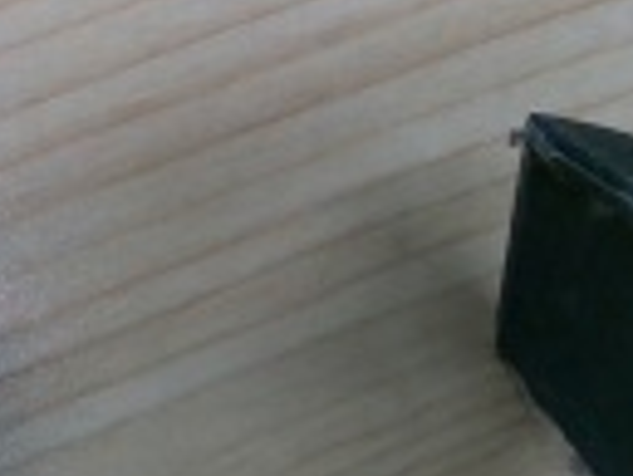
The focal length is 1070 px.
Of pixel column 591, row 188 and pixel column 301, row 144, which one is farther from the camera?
Pixel column 301, row 144 is deeper.
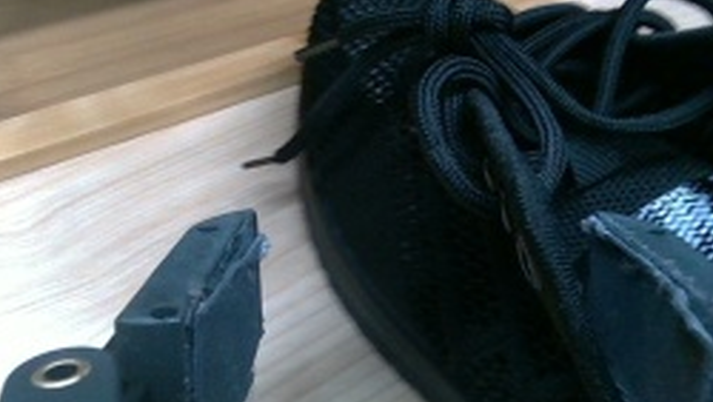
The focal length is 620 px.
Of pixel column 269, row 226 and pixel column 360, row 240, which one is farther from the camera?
Pixel column 269, row 226 is deeper.
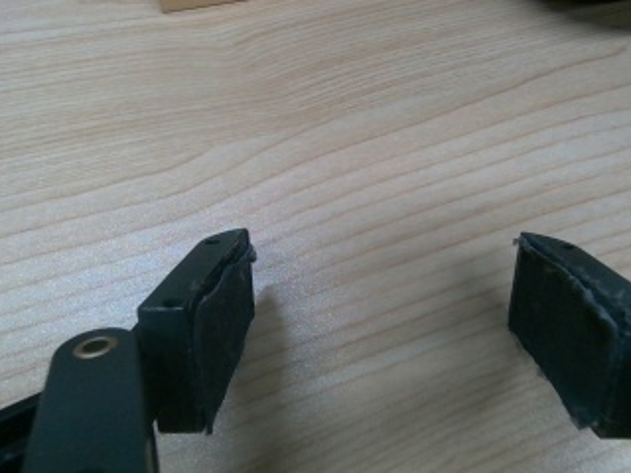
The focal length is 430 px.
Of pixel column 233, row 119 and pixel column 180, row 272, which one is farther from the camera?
Pixel column 233, row 119 is deeper.
